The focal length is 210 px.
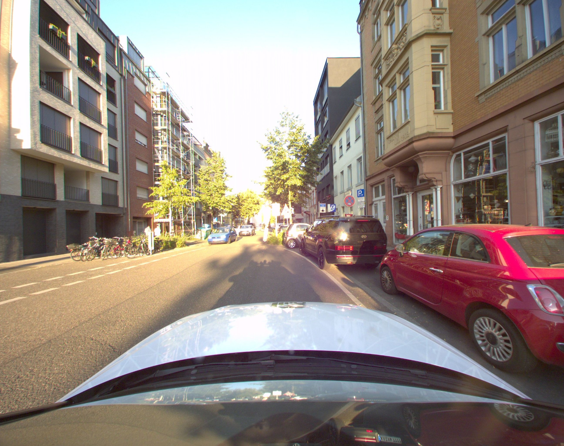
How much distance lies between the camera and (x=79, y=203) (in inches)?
578

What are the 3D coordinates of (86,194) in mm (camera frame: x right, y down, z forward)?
(-14481, -1938, 15346)

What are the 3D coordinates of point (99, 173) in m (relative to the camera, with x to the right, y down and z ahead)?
(-14.46, -3.68, 16.41)

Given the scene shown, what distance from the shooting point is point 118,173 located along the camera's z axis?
1839 cm

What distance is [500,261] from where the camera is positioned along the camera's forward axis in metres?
2.33

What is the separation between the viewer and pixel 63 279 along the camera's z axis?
6.84 meters

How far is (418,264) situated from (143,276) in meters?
7.40

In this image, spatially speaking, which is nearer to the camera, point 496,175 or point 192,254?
point 496,175

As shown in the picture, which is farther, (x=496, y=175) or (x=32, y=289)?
(x=496, y=175)

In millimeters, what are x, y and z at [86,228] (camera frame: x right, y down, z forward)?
(-14474, 483, 15345)

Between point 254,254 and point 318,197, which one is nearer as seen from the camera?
point 254,254

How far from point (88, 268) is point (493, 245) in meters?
12.2

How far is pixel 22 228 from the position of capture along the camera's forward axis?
1127 cm

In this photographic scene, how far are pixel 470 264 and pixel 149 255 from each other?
13.8 meters

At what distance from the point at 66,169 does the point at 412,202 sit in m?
22.0

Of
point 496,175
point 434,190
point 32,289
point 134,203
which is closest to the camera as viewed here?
point 32,289

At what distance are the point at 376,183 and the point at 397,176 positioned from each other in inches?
163

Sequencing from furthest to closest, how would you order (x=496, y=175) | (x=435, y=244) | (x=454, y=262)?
(x=496, y=175) > (x=435, y=244) > (x=454, y=262)

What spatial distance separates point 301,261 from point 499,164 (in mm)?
6966

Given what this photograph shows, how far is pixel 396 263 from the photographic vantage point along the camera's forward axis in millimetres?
4141

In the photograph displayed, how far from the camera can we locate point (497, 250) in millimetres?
2411

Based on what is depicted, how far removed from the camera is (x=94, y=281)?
627 centimetres

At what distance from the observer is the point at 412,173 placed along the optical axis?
379 inches
